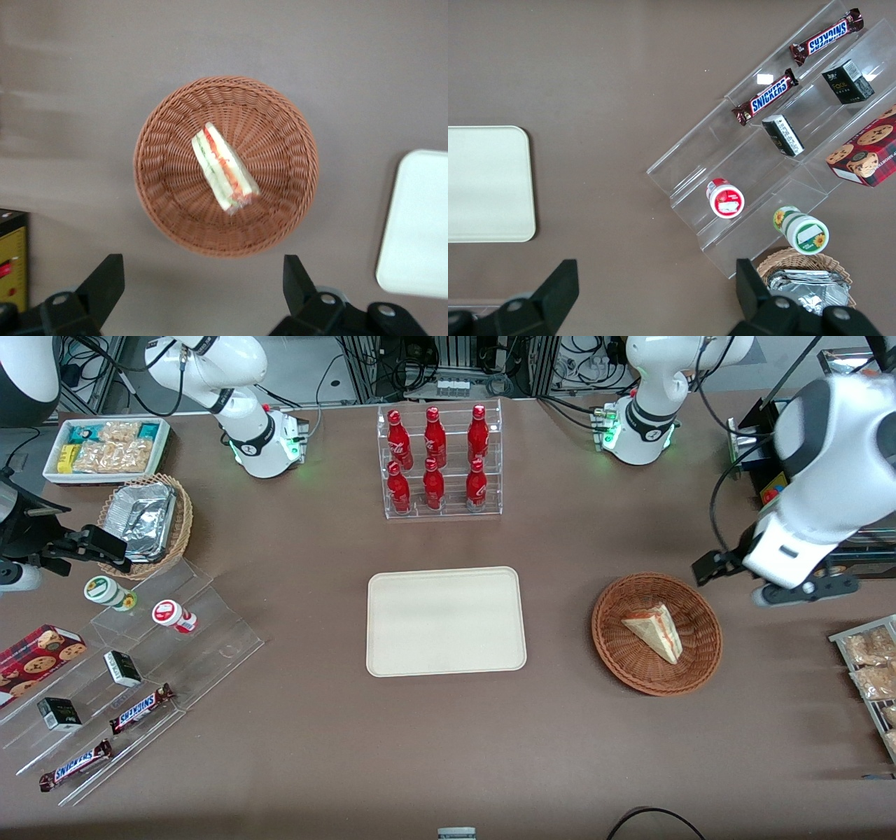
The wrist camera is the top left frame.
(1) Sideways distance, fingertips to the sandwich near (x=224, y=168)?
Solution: right 1.1 centimetres
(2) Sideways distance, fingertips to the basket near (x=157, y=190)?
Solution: left 10.4 centimetres
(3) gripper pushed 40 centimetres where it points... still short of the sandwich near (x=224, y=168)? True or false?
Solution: false
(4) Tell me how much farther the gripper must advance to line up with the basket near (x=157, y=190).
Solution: 30.6 centimetres
